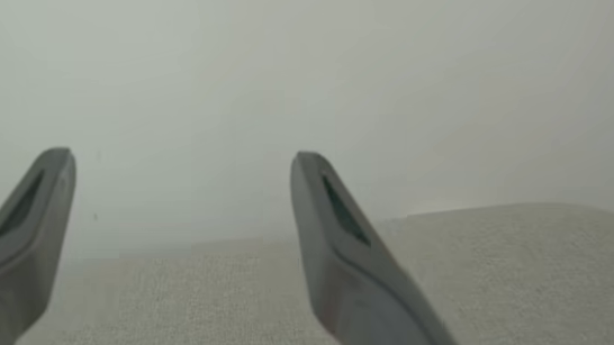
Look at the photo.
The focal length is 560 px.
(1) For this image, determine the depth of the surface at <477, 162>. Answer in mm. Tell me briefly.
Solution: Measured from the camera, the surface at <477, 162> is 682 millimetres away.
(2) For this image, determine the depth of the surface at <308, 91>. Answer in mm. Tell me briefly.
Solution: Measured from the camera, the surface at <308, 91> is 607 millimetres away.
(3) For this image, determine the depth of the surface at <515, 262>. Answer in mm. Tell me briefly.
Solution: Measured from the camera, the surface at <515, 262> is 428 millimetres away.
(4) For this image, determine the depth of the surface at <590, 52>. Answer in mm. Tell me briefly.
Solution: Measured from the camera, the surface at <590, 52> is 641 millimetres away.
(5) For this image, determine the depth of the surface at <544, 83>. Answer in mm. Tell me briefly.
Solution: Measured from the camera, the surface at <544, 83> is 650 millimetres away.
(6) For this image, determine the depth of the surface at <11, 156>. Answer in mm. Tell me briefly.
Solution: Measured from the camera, the surface at <11, 156> is 586 millimetres away.
